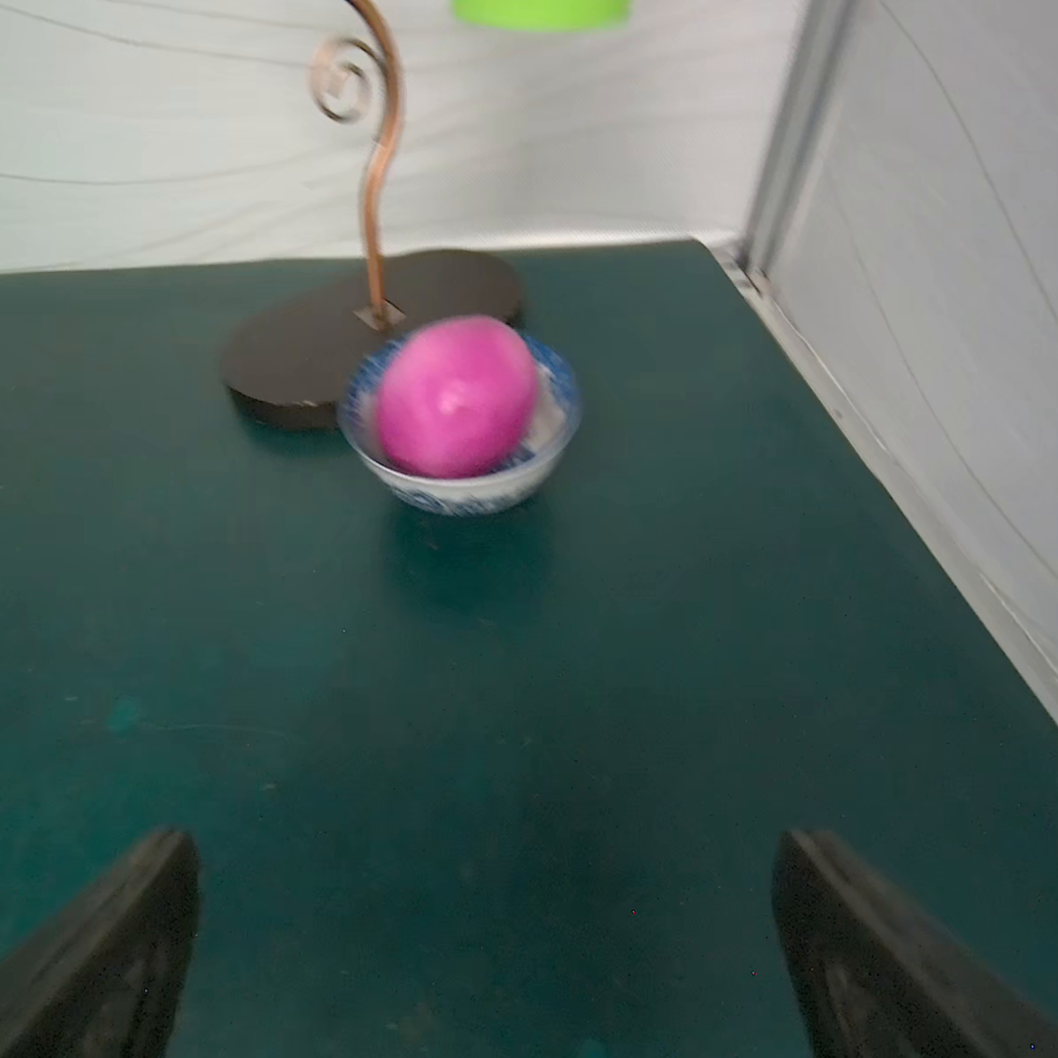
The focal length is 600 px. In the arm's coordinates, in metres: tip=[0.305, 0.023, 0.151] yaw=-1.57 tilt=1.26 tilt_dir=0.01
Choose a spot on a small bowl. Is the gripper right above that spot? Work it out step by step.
Small bowl: pixel (461, 488)
Where the gripper would land: (471, 1024)
Error right in the image: about -0.006 m
Error up in the image: about 0.178 m
Image right, in the arm's axes = (cos(yaw), sin(yaw)) = (cos(-1.57), sin(-1.57)) = (0.001, -1.000)
Image up, in the arm's axes = (-sin(yaw), cos(yaw)) = (1.000, 0.001)
Move = error right * image right + error up * image up = -0.006 * (0.001, -1.000) + 0.178 * (1.000, 0.001) = (0.178, 0.006) m
Goal = tip + move = (0.305, 0.023) + (0.178, 0.006) = (0.483, 0.029) m
Length of the move = sqrt(0.178^2 + 0.006^2) = 0.178 m
Lined up (within 0.02 m)? 0.178 >= 0.02, so no
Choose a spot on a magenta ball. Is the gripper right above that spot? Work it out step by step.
Magenta ball: pixel (452, 399)
Where the gripper would land: (471, 1024)
Error right in the image: about -0.011 m
Error up in the image: about 0.205 m
Image right, in the arm's axes = (cos(yaw), sin(yaw)) = (cos(-1.57), sin(-1.57)) = (0.001, -1.000)
Image up, in the arm's axes = (-sin(yaw), cos(yaw)) = (1.000, 0.001)
Move = error right * image right + error up * image up = -0.011 * (0.001, -1.000) + 0.205 * (1.000, 0.001) = (0.205, 0.011) m
Goal = tip + move = (0.305, 0.023) + (0.205, 0.011) = (0.510, 0.034) m
Length of the move = sqrt(0.205^2 + 0.011^2) = 0.205 m
Lined up (within 0.02 m)? 0.205 >= 0.02, so no
